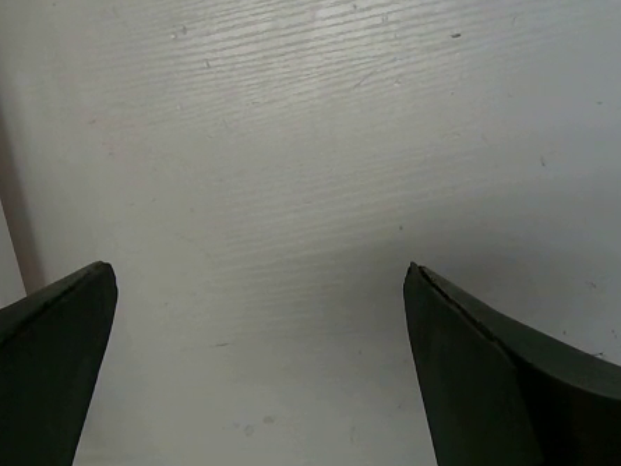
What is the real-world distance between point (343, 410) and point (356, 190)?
0.418 ft

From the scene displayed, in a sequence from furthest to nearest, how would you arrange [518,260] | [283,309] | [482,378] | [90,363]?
1. [283,309]
2. [518,260]
3. [90,363]
4. [482,378]

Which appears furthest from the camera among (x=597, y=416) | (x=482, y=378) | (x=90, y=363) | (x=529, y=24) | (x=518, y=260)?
(x=518, y=260)

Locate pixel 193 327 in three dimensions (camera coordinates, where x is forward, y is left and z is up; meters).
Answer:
(0.322, 0.070, -0.056)

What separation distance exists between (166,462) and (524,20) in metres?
0.324

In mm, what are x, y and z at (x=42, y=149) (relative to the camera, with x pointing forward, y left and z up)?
(313, 159, 49)

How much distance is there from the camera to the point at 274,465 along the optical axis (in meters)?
0.333

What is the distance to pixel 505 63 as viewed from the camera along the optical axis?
26.2 cm

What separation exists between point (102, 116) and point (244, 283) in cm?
12.5

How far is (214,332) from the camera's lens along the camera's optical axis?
320 millimetres

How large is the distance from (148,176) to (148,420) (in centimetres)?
15.5

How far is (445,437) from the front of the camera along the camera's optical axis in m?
0.119

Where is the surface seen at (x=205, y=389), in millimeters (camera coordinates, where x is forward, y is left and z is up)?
(330, 63, -95)

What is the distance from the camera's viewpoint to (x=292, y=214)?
29.6cm

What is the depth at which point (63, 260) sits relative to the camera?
32.7cm

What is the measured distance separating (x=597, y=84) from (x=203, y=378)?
263 mm

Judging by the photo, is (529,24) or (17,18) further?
(17,18)

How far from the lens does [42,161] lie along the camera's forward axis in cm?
31.5

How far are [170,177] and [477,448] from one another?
0.242 m

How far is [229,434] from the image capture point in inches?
13.13

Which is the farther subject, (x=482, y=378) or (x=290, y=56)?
(x=290, y=56)

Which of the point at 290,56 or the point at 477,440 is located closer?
the point at 477,440

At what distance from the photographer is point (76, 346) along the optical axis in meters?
0.120
